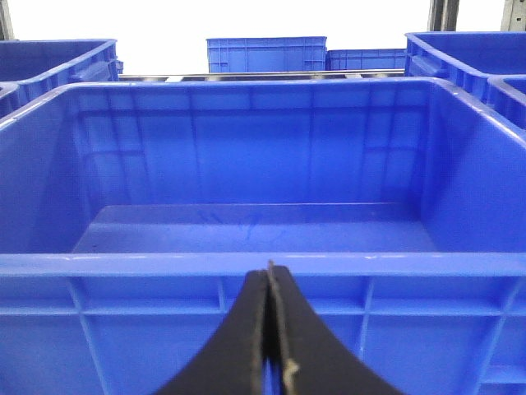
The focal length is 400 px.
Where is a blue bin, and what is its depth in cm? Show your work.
Location: (280, 53)
Edge pixels: (208, 55), (325, 53)
Size in the image = sqrt((325 - 208)^2 + (55 - 53)^2) = 117 px
Real size ≈ 41.8 cm
Distance from the camera = focal length * real size / size in the image = 400 * 41.8 / 117 = 142.9 cm
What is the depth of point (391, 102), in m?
0.461
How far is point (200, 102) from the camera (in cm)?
46.2
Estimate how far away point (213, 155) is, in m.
0.494
